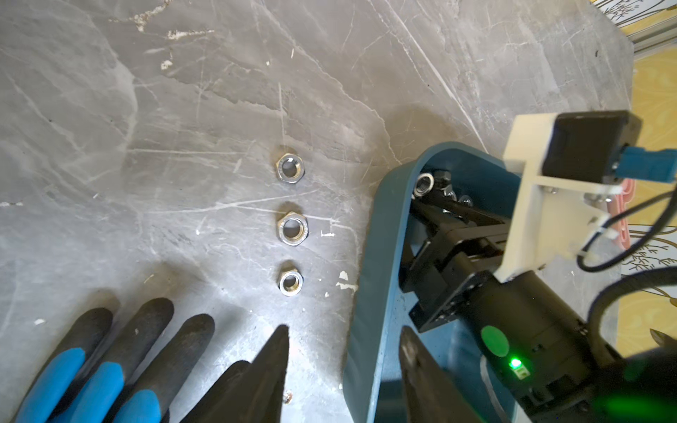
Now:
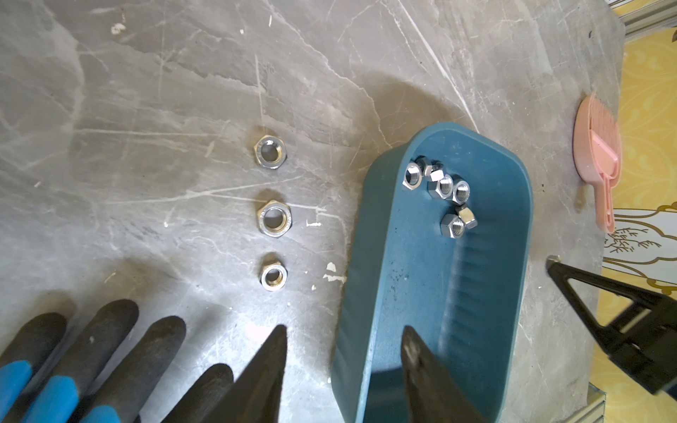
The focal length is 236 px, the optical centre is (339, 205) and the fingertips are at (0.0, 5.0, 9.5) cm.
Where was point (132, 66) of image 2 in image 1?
[176, 95]
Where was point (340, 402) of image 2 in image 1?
[351, 407]
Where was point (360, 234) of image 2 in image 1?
[370, 245]
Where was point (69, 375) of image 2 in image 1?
[117, 361]
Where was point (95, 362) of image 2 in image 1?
[138, 351]
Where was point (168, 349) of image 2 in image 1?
[200, 343]
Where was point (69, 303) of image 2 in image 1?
[115, 300]
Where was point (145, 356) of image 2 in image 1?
[181, 347]
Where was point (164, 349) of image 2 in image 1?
[198, 342]
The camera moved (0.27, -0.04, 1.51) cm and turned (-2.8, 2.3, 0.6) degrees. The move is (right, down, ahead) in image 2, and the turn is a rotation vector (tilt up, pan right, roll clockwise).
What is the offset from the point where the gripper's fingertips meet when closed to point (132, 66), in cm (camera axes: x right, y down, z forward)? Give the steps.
Same point in image 1: (176, 95)
Lens distortion: small
With the camera's turn undone = (176, 95) rotated by (2.8, -2.3, -0.6) degrees = (156, 79)
Disparity in x = 156 - 132 = 24 px
Pixels from centre = 156 - 339 = -183 px
Depth = (focal length · move right - pixels from centre · move ahead) / disparity = (236 · 0.27 - (-183) · 1.51) / 24 = (63.72 - (-276.33)) / 24 = 340.05 / 24 = 14.2 cm
Right of the camera ≈ -12.5 cm
Down from the camera ≈ -7.8 cm
From the fingertips = (right, down, depth) - fingertips = (-12.5, -7.8, 14.2) - (0.0, 5.0, 9.5) = (-12.5, -12.8, 4.7) cm
Between the fingers? no
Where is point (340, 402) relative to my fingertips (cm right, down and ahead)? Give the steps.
Same point in image 1: (351, 407)
Lens distortion: small, but non-square pixels can throw off triangulation
Depth ≈ 17.3 cm
Right of the camera ≈ 0.0 cm
Down from the camera ≈ 13.6 cm
From the fingertips = (right, down, depth) - fingertips = (0.0, 13.6, 17.3) - (0.0, 5.0, 9.5) = (0.0, 8.6, 7.8) cm
Between the fingers? no
